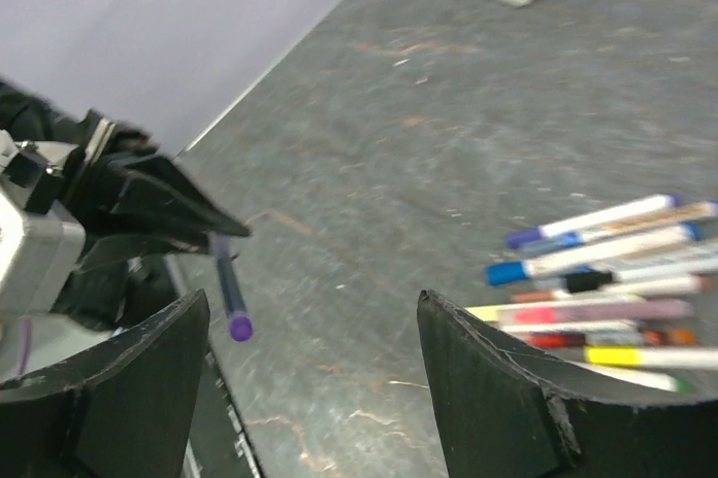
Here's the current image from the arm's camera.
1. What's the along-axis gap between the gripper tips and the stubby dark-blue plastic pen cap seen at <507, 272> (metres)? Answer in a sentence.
Moving straight along its axis, the tool tip reaches the level of the stubby dark-blue plastic pen cap seen at <507, 272> after 0.132 metres.
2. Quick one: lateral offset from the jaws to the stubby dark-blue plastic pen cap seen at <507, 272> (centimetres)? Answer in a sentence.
Measured sideways from the fingers, the position of the stubby dark-blue plastic pen cap seen at <507, 272> is 15.6 centimetres right.
